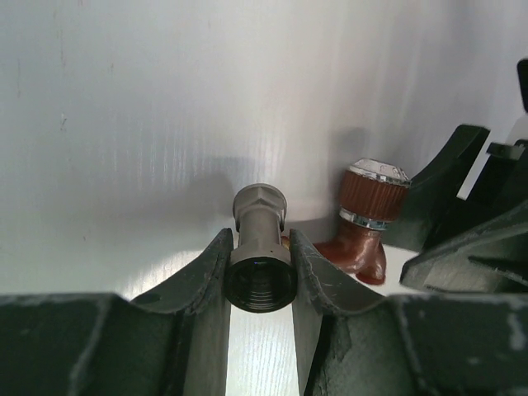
Would a robot that believes the grey fitting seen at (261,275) is further left than the ribbed knob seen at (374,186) in this view be mistaken? no
To carry something from the grey fitting over to the ribbed knob, which direction in the camera image does the arm travel, left or right? right
A helper must lay a rope straight from the camera to one object. Which requires the shortest rope, the ribbed knob or the grey fitting? the grey fitting
Would `dist(the grey fitting) < dist(the ribbed knob)` evaluate to true, with dist measured from the camera? yes
